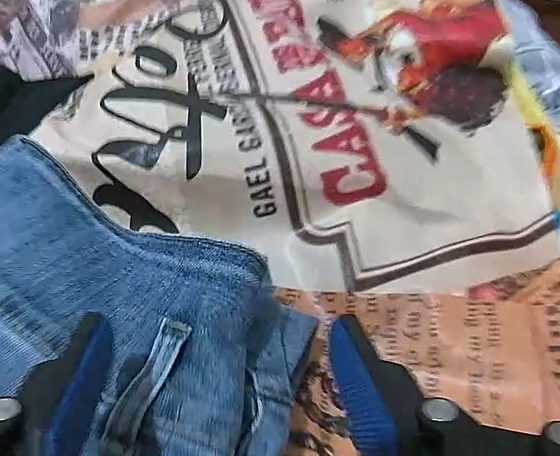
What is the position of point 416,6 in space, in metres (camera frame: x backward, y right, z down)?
(-0.339, 0.125, -0.189)

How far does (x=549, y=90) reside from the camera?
305mm

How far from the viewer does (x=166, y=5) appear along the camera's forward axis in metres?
0.47

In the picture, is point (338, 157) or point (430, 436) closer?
point (430, 436)

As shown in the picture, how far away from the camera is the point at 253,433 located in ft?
0.45

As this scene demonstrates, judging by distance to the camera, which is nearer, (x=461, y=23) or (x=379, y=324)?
(x=379, y=324)

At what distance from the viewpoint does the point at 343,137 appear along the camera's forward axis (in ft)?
0.84

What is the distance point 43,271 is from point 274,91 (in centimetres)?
18.6

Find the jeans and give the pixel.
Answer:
(103, 307)

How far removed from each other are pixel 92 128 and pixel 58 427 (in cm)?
22.6

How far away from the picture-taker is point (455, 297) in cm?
22.3

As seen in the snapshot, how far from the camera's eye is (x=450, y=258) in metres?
0.24

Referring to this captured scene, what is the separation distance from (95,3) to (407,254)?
48.8 centimetres

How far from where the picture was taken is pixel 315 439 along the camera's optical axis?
17.6cm

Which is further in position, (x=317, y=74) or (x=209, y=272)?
(x=317, y=74)

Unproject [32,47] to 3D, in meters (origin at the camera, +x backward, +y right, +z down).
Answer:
(-0.482, -0.321, -0.241)

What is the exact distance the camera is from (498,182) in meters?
0.27

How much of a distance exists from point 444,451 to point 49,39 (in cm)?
59.6
